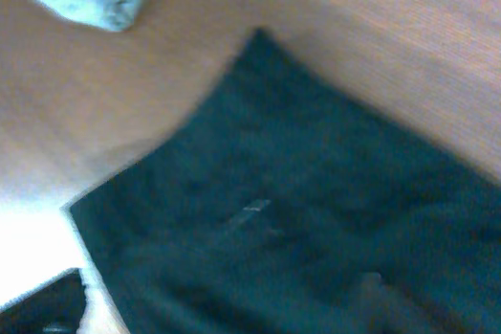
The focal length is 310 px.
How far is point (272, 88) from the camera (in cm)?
26.4
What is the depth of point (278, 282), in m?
0.237
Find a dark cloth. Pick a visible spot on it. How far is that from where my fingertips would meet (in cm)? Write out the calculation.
Where the fingertips would meet: at (222, 285), depth ~ 9.5 cm
Dark cloth: at (293, 196), depth ~ 24.5 cm
Ahead = object depth - fingertip depth = 24.5 - 9.5 = 15.0 cm
Right of the fingertips ~ 5.6 cm
Down from the fingertips ~ -1.5 cm
Straight-line distance = sqrt(ahead**2 + right**2 + down**2) = sqrt(15.0**2 + 5.6**2 + (-1.5)**2) = 16.1 cm
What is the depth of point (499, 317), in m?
0.199
